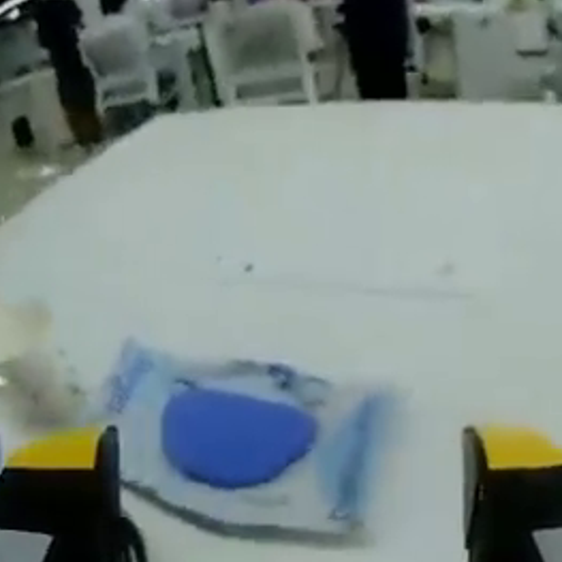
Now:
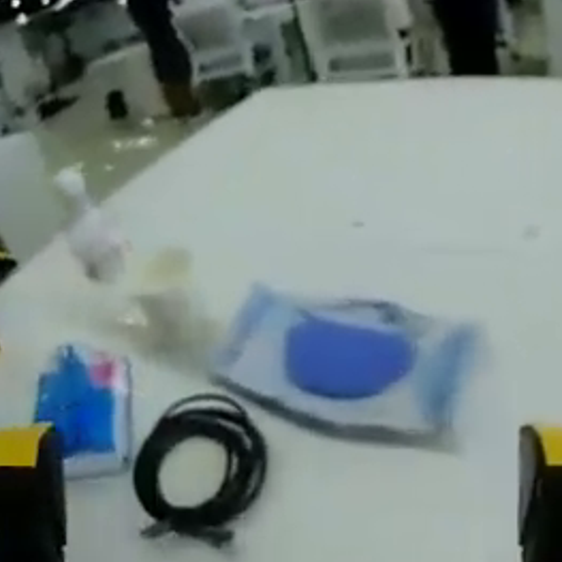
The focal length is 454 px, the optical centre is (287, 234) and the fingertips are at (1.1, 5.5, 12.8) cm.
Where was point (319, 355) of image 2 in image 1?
[203, 434]
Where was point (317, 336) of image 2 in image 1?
[201, 409]
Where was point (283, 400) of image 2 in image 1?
[162, 492]
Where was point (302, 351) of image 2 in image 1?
[183, 429]
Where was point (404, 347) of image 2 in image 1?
[303, 421]
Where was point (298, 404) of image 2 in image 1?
[180, 497]
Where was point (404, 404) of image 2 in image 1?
[306, 494]
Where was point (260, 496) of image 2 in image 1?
out of view
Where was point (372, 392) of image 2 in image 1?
[267, 478]
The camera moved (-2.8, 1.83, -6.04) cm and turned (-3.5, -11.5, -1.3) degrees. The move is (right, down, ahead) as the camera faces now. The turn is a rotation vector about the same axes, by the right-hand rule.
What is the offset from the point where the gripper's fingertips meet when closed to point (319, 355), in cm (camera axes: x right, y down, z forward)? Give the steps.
Same point in image 1: (203, 434)
Lens distortion: too large to triangulate
Depth by eye ≈ 35.2 cm
Right of the camera ≈ 2.6 cm
Down from the camera ≈ 9.6 cm
From the fingertips = (right, down, depth) − fingertips = (2.6, 9.6, 35.2) − (1.1, 5.5, 12.8) = (1.5, 4.1, 22.4) cm
Between the fingers? no
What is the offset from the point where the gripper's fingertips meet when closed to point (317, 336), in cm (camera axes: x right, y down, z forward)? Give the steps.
Same point in image 1: (201, 409)
Lens distortion: too large to triangulate
Depth by eye ≈ 37.3 cm
Right of the camera = (x − centre x) × depth / focal length = (317 − 287) × 37.3 / 454 = 2.5 cm
Down from the camera = (y − centre y) × depth / focal length = (336 − 234) × 37.3 / 454 = 8.4 cm
From the fingertips = (right, down, depth) − fingertips = (2.5, 8.4, 37.3) − (1.1, 5.5, 12.8) = (1.4, 2.9, 24.5) cm
Between the fingers? no
